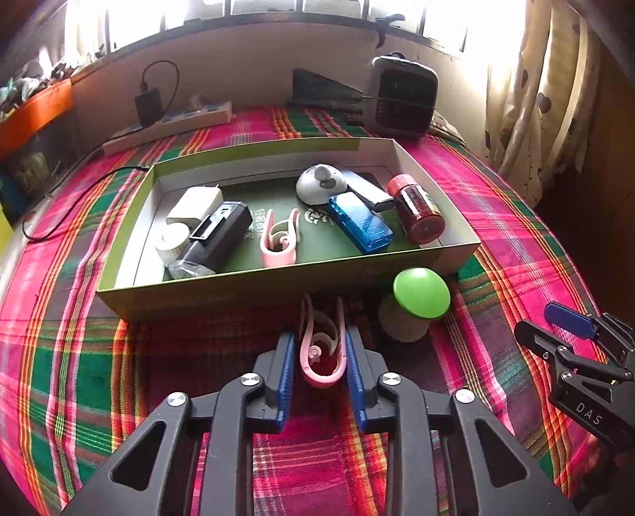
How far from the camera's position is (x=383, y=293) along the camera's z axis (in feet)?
0.489

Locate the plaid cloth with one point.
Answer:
[99,357]

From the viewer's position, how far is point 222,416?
0.192 feet

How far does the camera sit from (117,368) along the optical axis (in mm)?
100

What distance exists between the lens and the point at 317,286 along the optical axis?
0.130 meters

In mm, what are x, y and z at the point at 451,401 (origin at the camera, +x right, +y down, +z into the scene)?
(45, 44, 65)

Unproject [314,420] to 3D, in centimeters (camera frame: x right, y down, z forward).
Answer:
(-0.1, 7.3, 10.2)

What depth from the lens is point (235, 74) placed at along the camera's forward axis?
13.73 inches

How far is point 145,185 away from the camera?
6.35 inches

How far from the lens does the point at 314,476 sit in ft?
0.274

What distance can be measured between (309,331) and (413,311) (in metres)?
0.051

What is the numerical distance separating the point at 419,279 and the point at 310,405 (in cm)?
8.5

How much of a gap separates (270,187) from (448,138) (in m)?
0.393

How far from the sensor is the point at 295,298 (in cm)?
13.4

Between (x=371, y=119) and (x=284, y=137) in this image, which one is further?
(x=371, y=119)

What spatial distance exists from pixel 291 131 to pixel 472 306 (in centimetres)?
31.6

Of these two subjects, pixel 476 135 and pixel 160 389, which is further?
pixel 476 135

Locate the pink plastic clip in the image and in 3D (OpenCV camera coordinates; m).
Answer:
(320, 349), at (0.002, 0.041, 0.121)

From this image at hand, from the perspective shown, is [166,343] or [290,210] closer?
[166,343]
